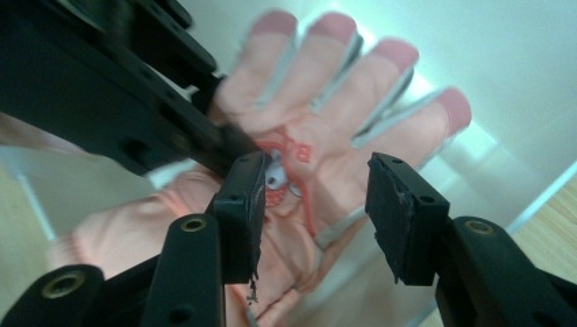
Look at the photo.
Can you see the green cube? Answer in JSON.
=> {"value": false}
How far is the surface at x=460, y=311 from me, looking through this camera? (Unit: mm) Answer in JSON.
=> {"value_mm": 64}
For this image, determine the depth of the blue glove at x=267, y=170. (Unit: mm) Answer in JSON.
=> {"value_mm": null}
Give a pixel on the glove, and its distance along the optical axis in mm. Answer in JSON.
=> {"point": [327, 123], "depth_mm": 135}
